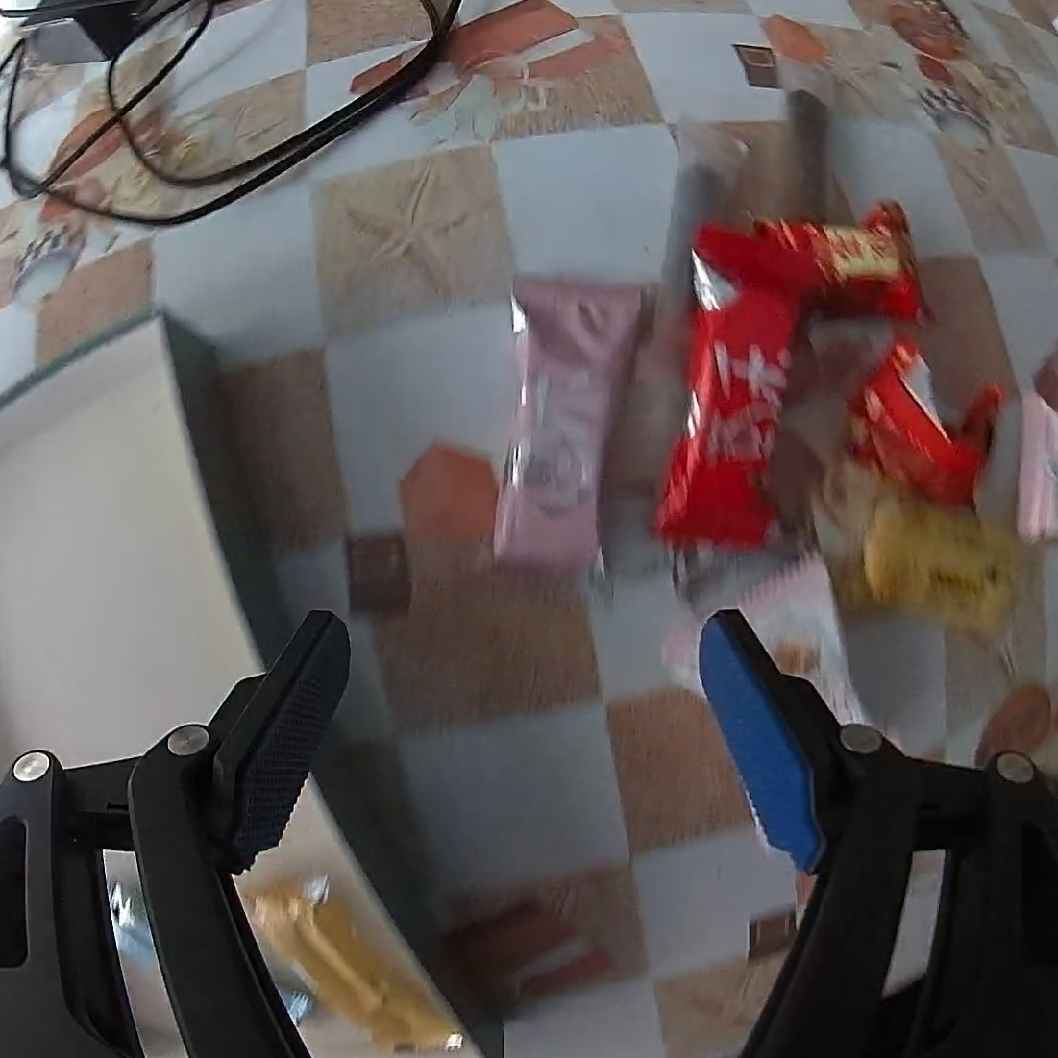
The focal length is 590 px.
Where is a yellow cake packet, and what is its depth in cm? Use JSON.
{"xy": [937, 568], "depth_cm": 15.8}
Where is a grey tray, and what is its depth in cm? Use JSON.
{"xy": [58, 544], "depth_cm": 16.7}
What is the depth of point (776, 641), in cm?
16.1
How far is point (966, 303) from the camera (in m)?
0.181
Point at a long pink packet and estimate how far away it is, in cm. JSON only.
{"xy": [562, 419], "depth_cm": 17.6}
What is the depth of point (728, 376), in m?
0.151
